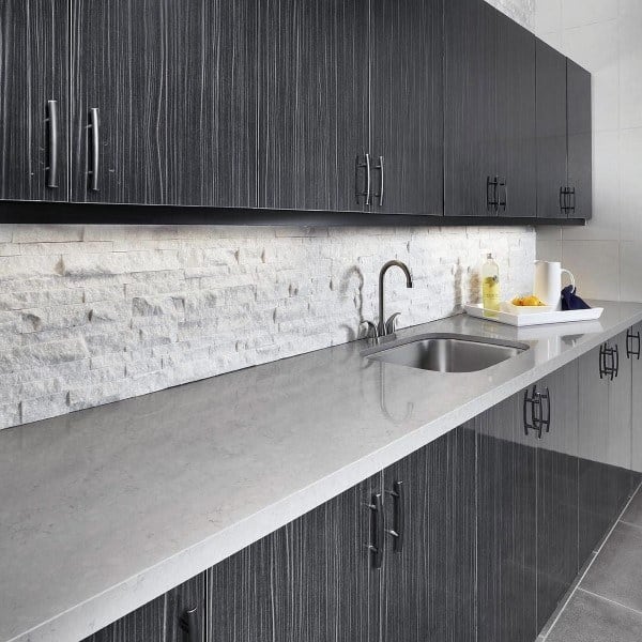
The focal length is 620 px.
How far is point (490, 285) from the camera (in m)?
2.79
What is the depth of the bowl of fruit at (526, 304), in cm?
268.0
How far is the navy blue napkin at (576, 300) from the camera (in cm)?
276.4
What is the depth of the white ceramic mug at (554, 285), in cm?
282.8
